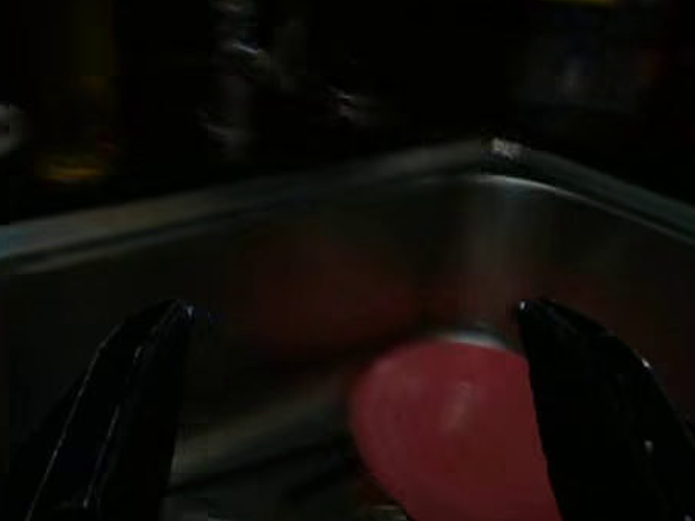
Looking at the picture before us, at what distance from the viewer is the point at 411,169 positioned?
53.4 centimetres

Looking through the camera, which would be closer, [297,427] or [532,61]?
[297,427]

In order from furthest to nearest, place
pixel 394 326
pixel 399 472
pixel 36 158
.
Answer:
pixel 394 326
pixel 399 472
pixel 36 158

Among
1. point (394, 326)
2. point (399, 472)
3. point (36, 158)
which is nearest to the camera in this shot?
point (36, 158)

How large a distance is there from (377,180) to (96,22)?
23.8cm

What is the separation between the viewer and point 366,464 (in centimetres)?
48.8

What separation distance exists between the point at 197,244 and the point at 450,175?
0.241 m

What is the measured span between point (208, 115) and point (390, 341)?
0.857ft

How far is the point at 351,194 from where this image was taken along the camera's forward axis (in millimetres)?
495

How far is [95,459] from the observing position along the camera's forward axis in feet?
0.227

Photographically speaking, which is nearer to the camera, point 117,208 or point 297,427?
point 117,208

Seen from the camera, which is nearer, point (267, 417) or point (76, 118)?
point (76, 118)

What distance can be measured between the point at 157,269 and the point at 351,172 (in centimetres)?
17.8

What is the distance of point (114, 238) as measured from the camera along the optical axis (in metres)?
0.386

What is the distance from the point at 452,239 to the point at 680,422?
1.625 feet

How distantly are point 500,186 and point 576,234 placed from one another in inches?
2.97

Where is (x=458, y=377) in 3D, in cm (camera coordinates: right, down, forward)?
(9.6, 10.2, 56.2)

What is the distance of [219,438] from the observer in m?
0.486

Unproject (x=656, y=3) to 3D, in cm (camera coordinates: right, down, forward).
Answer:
(30.4, -25.4, 63.0)

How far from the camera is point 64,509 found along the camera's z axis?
2.52 inches

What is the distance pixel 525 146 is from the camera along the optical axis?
22.69 inches

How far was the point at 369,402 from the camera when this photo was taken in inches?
20.79

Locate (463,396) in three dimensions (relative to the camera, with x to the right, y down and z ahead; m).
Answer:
(0.097, 0.115, 0.546)
